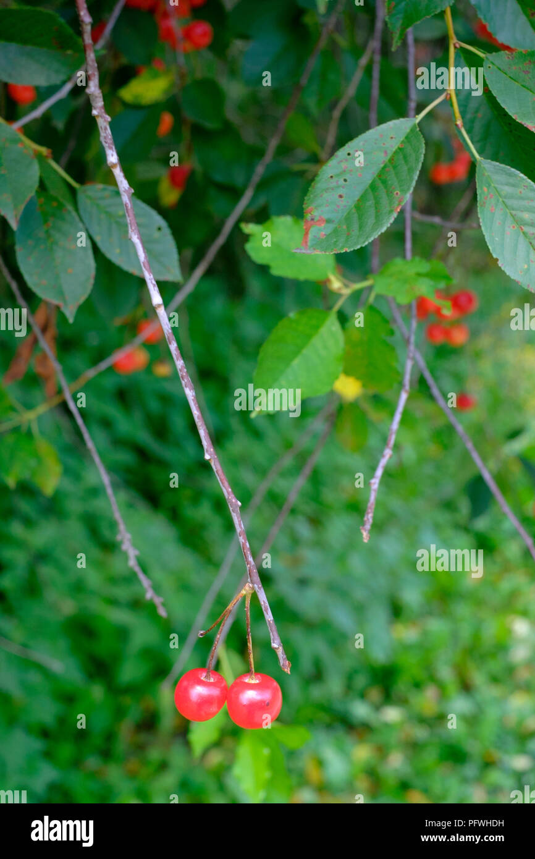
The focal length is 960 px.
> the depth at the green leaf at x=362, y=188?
15 in.
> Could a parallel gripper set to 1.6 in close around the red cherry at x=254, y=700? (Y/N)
Y.
